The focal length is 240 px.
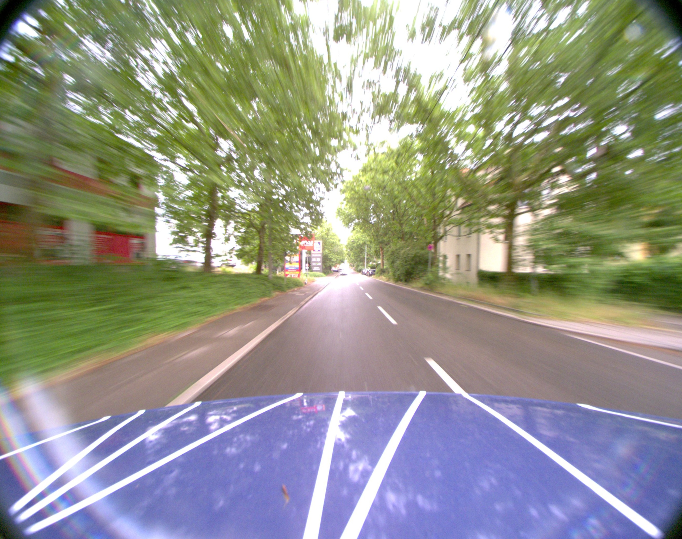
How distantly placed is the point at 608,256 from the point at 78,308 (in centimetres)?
1233

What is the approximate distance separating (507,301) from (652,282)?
6594mm

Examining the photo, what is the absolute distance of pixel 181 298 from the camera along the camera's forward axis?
6.78 meters

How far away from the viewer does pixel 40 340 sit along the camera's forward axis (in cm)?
351

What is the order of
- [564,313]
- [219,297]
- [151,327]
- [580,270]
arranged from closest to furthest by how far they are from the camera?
[151,327] < [580,270] < [564,313] < [219,297]

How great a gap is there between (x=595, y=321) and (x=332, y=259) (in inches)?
1856

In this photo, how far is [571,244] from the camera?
6392mm

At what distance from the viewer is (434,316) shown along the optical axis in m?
8.17

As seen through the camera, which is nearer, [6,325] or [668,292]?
[6,325]

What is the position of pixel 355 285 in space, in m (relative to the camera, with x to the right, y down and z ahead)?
(1.33, 1.34, 24.04)

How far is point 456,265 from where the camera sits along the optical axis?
2501 cm

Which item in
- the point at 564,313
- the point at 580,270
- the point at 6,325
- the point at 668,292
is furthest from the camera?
the point at 668,292

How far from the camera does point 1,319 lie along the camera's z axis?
11.5ft

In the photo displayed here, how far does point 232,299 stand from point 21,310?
5.76m

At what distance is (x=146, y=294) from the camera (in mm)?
6490

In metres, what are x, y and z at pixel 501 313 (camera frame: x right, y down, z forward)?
(5.24, 1.35, 7.91)

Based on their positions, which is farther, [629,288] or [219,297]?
[629,288]

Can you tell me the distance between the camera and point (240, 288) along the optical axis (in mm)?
10571

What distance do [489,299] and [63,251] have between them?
12740 millimetres

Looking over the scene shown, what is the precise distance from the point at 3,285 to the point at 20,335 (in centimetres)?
122

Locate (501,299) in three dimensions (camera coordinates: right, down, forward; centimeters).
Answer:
(616, 105, 928)

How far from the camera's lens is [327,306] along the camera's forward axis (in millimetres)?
11142

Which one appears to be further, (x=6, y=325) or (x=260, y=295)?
(x=260, y=295)
